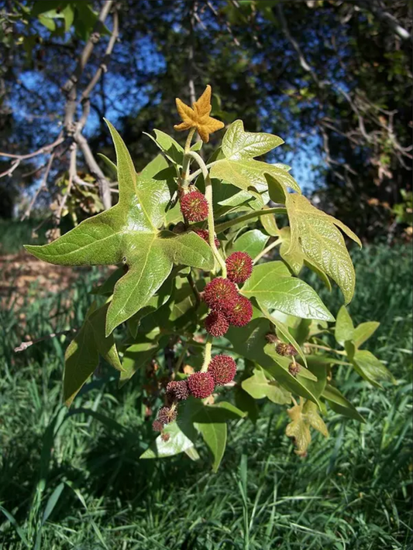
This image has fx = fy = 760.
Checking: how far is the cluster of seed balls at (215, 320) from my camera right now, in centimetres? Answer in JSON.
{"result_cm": 45.0}
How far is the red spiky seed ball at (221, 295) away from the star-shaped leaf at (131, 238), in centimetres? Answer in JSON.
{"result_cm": 6.5}
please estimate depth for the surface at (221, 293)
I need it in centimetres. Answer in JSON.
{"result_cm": 44.2}
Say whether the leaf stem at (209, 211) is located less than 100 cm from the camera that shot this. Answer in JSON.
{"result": true}
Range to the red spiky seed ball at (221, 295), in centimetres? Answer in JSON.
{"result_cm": 44.2}
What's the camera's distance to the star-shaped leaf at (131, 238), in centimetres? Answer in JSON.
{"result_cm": 45.8}
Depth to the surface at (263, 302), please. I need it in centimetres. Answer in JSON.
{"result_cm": 49.8}
